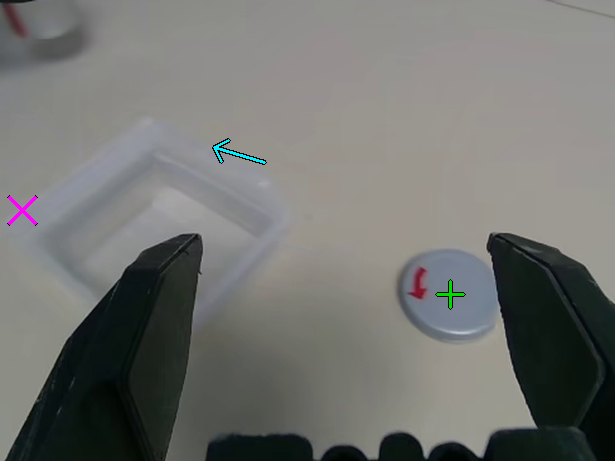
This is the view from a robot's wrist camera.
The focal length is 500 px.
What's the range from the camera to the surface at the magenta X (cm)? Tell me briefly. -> Somewhere near 33.7cm.
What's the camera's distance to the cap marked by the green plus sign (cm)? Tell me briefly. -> Roughly 26.7cm from the viewpoint.
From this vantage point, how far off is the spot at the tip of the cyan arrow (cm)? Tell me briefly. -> Roughly 36.1cm from the viewpoint.
